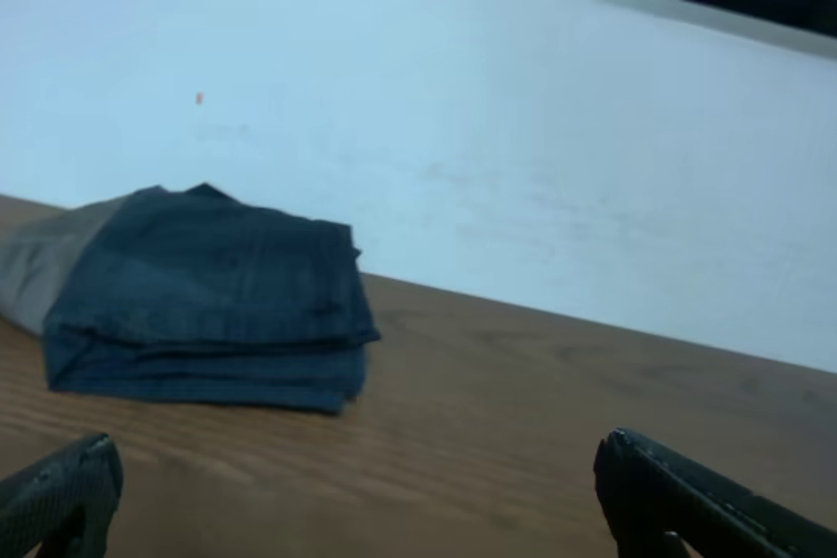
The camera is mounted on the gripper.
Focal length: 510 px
The fingertips would draw even with the navy fabric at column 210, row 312 after a forward move of 265 millimeters.
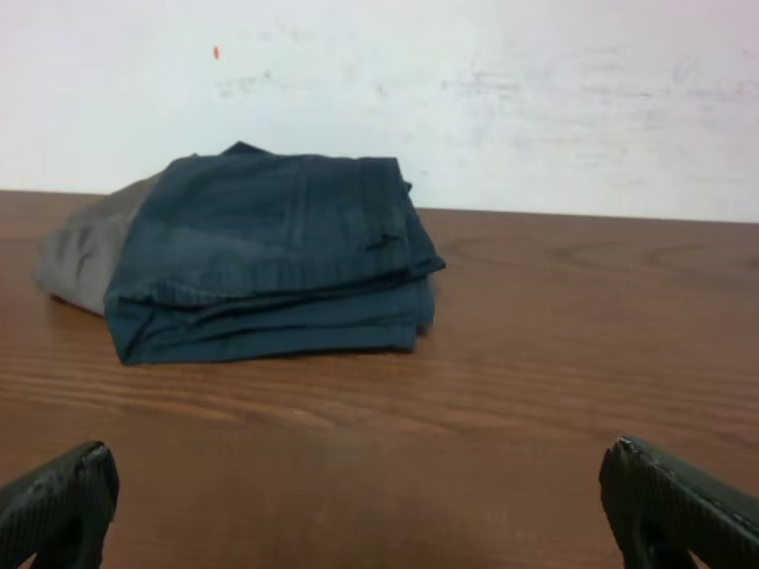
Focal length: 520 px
The fingertips would draw even with the navy fabric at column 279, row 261 after a forward move of 282 millimeters.
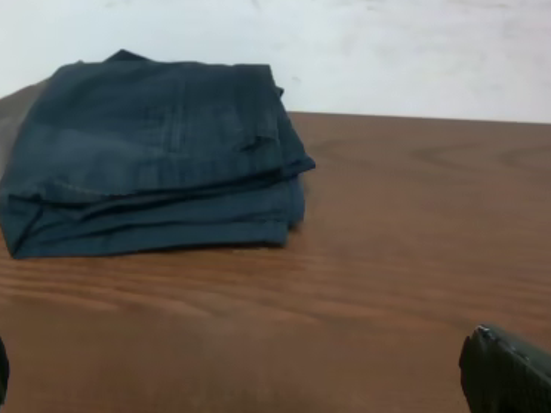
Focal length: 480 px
The fingertips would draw even with the navy fabric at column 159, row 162 after a forward move of 281 millimeters.
